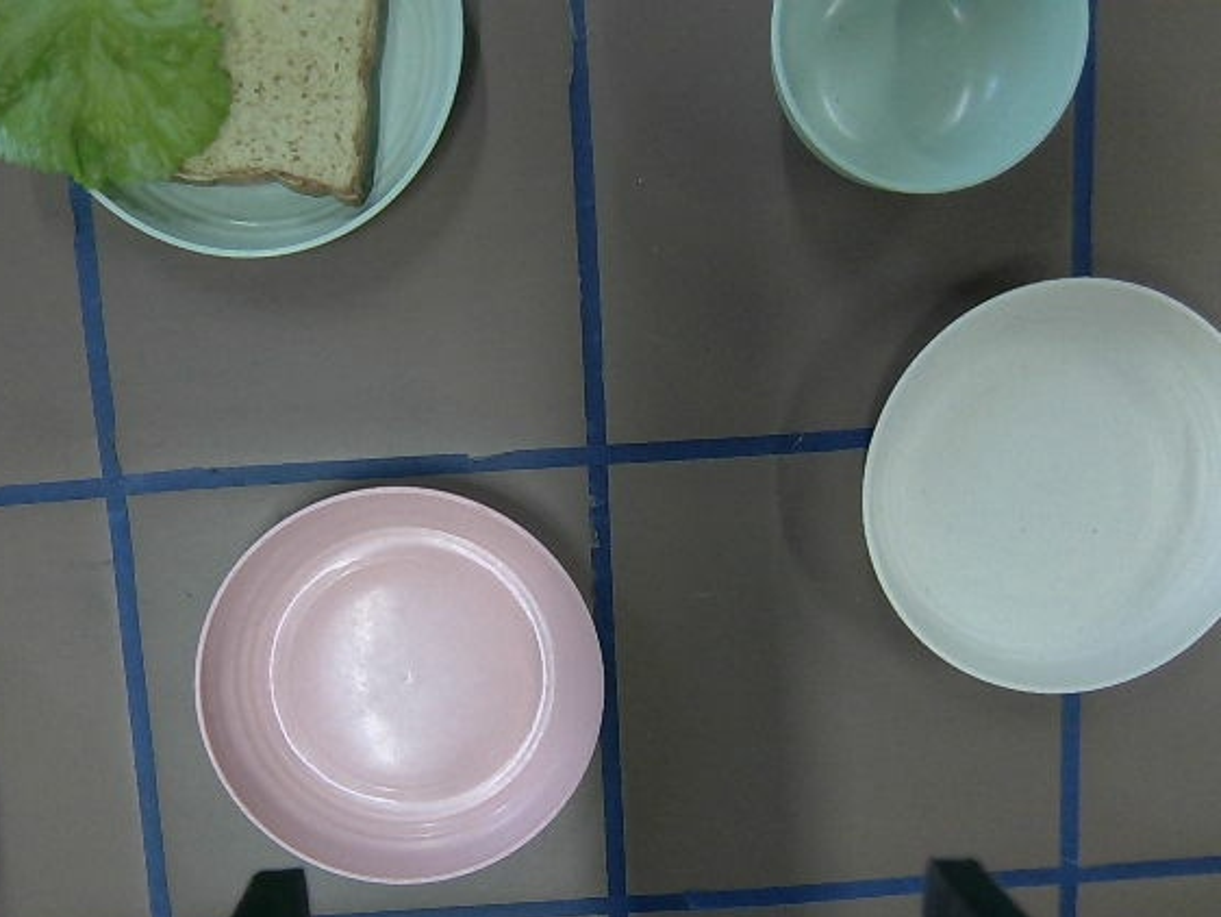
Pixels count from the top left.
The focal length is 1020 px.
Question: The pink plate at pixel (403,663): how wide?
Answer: 20.7cm

